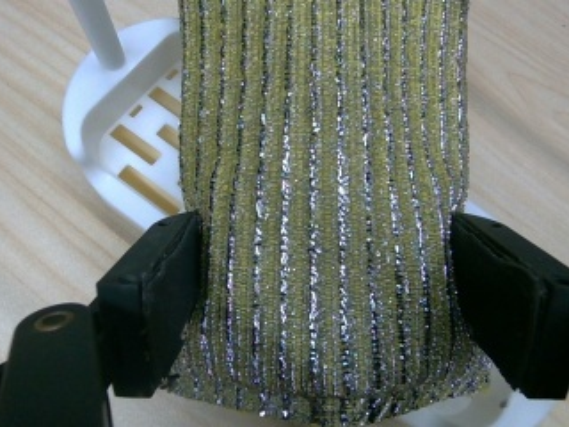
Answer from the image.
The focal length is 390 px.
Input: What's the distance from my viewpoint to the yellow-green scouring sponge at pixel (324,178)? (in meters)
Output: Maybe 0.080 m.
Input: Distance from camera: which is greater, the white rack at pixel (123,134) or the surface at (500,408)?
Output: The farther one is the white rack at pixel (123,134).
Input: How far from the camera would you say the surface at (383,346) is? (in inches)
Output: About 3.0 in from the camera.
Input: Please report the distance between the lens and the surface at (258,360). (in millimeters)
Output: About 78 mm.
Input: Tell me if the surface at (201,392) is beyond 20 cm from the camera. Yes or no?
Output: No
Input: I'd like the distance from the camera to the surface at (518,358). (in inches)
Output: That's 2.6 in.
